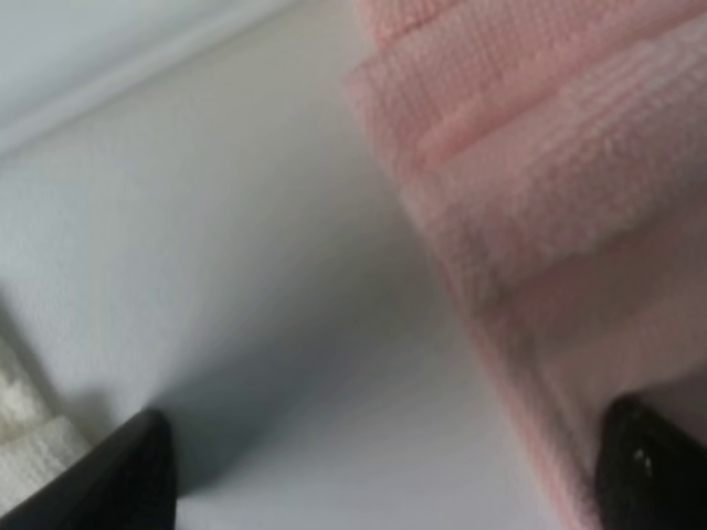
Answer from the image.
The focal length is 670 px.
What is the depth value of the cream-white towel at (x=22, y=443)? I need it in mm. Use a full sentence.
The camera sees the cream-white towel at (x=22, y=443) at a depth of 111 millimetres.
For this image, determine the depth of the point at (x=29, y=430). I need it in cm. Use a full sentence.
The depth of the point at (x=29, y=430) is 11.1 centimetres.
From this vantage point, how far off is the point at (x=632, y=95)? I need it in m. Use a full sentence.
In camera coordinates, the point at (x=632, y=95) has a depth of 0.096 metres.
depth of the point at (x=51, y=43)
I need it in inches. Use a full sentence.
From the lens, the point at (x=51, y=43) is about 3.8 inches away.
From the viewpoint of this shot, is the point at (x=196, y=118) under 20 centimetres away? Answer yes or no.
Yes.
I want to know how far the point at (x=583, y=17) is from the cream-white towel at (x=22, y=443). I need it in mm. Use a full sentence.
The Euclidean distance from the point at (x=583, y=17) to the cream-white towel at (x=22, y=443) measures 110 millimetres.
